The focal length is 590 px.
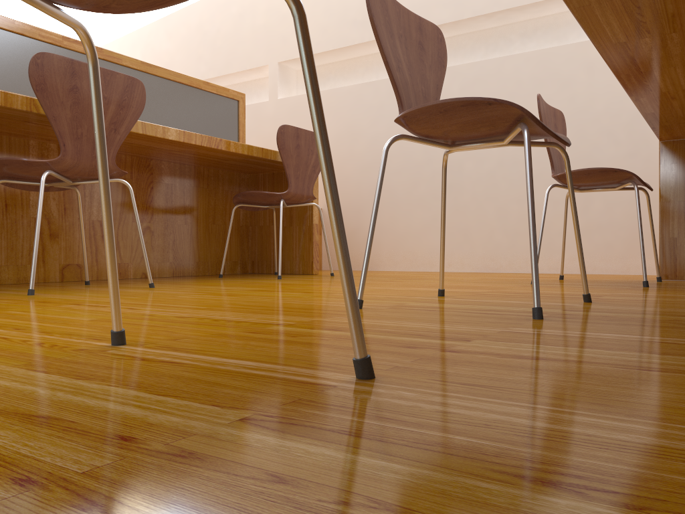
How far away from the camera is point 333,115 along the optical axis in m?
3.95

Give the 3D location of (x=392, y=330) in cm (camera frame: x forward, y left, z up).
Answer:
(86, -7, -11)

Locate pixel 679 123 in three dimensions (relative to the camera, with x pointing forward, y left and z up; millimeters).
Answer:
(2056, -1170, 462)

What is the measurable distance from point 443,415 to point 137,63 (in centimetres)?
276

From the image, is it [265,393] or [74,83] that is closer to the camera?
[265,393]

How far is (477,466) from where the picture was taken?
0.31 meters

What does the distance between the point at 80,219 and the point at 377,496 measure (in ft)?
6.87

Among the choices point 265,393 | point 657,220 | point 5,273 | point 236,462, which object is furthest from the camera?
point 657,220

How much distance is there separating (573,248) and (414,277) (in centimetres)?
96

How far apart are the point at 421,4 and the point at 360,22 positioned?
1.42 feet

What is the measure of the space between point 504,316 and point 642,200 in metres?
2.27

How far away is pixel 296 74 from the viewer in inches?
173

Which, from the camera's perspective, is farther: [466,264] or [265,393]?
[466,264]

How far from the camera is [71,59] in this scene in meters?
1.73

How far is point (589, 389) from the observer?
49 cm

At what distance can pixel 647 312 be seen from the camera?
1.11 metres

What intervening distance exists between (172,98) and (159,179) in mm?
434

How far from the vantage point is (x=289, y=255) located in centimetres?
319

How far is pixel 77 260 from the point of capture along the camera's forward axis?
8.13 feet

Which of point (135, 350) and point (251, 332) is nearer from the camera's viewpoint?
point (135, 350)

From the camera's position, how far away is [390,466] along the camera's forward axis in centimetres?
31

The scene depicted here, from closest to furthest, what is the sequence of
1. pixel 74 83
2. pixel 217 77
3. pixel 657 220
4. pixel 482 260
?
1. pixel 74 83
2. pixel 657 220
3. pixel 482 260
4. pixel 217 77

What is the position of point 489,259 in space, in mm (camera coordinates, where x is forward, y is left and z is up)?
(3363, -833, -13)
